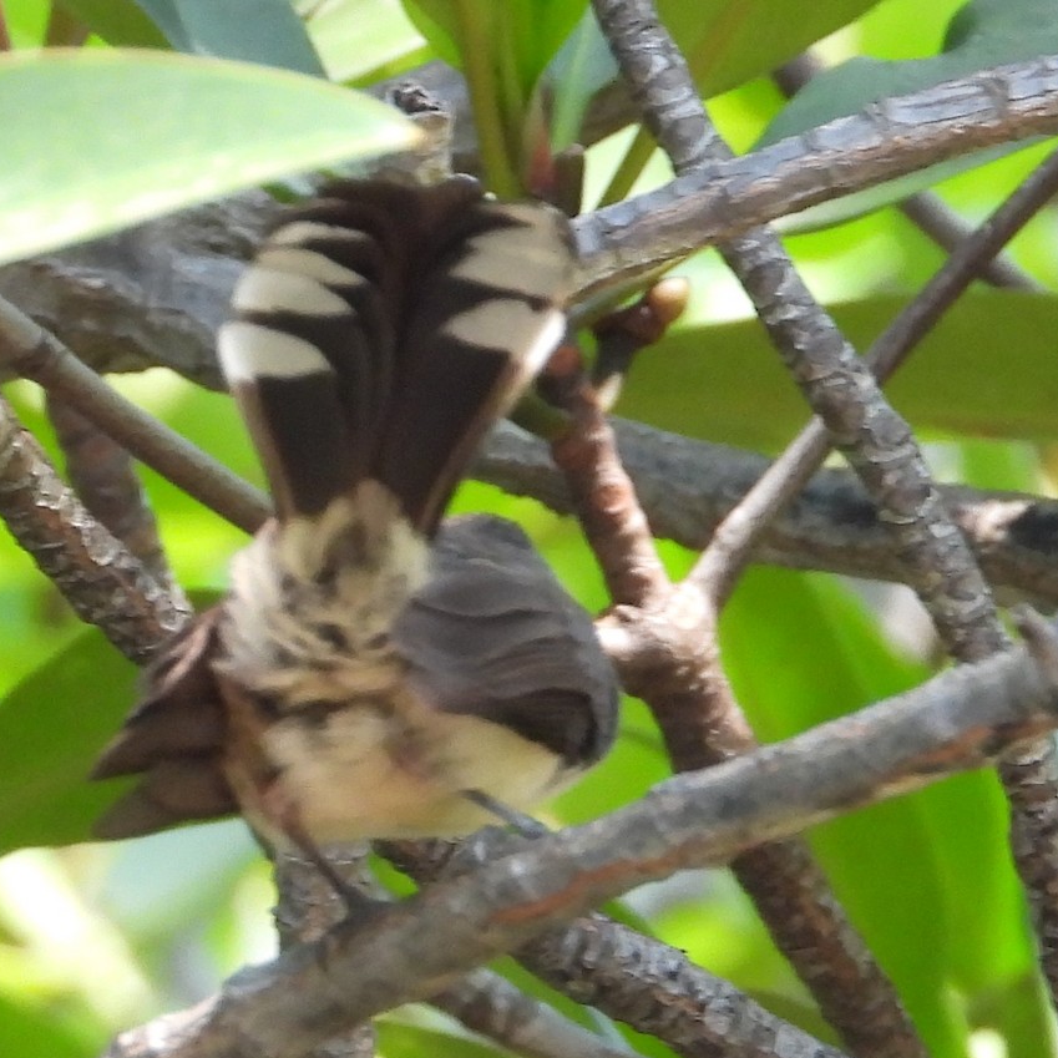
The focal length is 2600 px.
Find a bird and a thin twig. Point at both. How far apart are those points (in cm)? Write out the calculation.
Bird: pixel (368, 550), depth: about 39.7 cm
Thin twig: pixel (712, 738), depth: about 45.6 cm
Gap in the image plane: about 6.8 cm
Depth gap = 45.6 - 39.7 = 5.9 cm
Total distance = sqrt(gap in the image plane^2 + depth gap^2) = sqrt(6.8^2 + 5.9^2) = 9.0 cm
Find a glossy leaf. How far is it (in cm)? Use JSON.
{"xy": [892, 836], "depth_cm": 53.1}
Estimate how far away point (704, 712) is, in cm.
45.5
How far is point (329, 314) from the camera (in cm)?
38.5
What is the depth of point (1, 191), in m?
0.271
